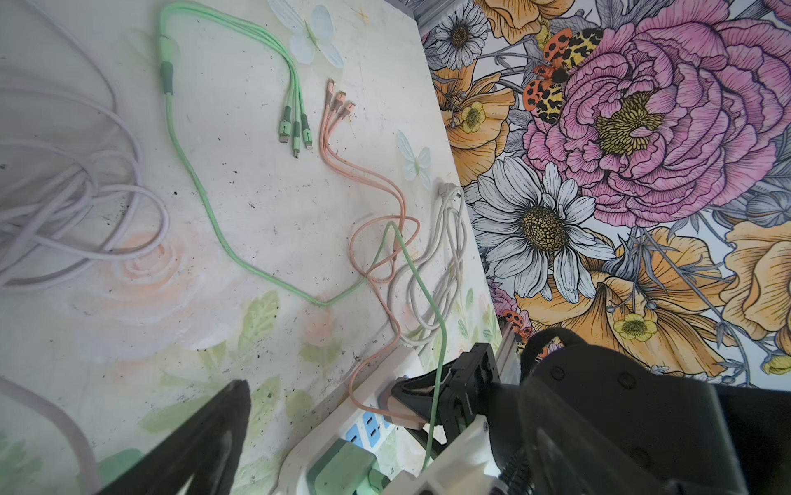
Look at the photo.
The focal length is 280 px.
the pink-brown plug at pixel (401,418) left-right relation to gripper: right
sensor-to-pink-brown plug at pixel (401,418) distance (inches): 11.0
vertical error from the gripper axis to the pink-brown plug at pixel (401,418), wrist view (inches; positive means up): -7.4
